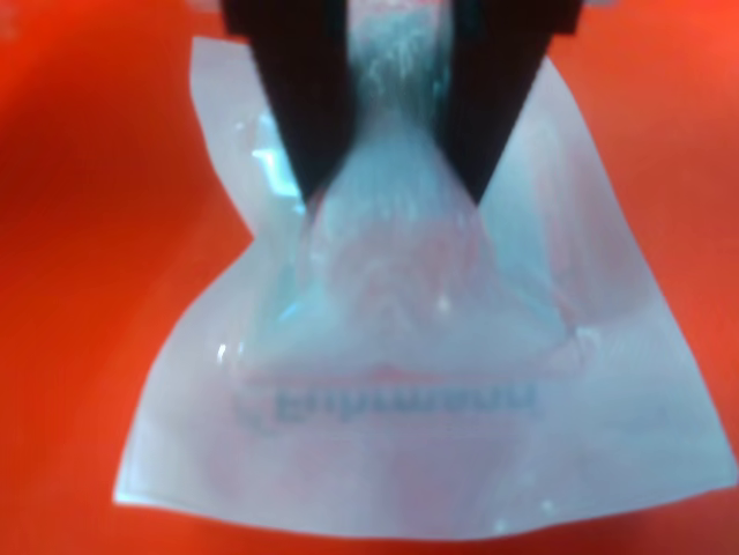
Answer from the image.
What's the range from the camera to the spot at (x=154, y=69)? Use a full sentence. The depth of the spot at (x=154, y=69) is 197 mm.
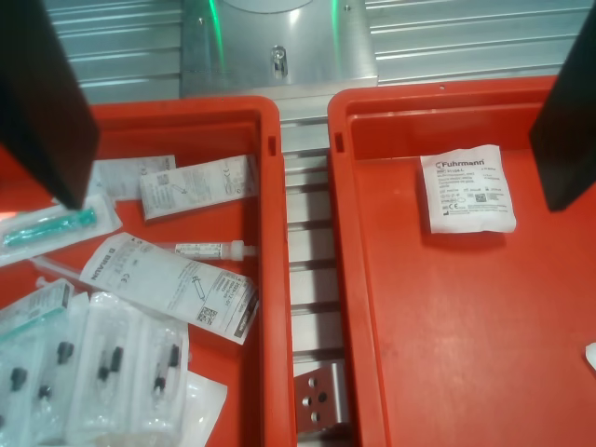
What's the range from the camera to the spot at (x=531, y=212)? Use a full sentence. The depth of the spot at (x=531, y=212) is 506 mm.
